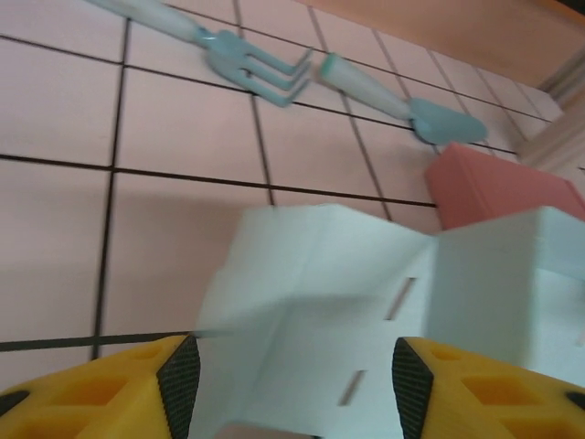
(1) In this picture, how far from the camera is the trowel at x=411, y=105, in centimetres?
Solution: 39.1cm
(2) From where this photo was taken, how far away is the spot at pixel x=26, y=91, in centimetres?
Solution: 21.8cm
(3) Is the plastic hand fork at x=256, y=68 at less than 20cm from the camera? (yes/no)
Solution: no
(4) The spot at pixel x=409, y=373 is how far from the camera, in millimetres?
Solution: 83mm
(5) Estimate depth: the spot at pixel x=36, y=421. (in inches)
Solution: 2.3in
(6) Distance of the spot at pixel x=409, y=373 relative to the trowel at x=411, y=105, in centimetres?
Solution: 36.2cm
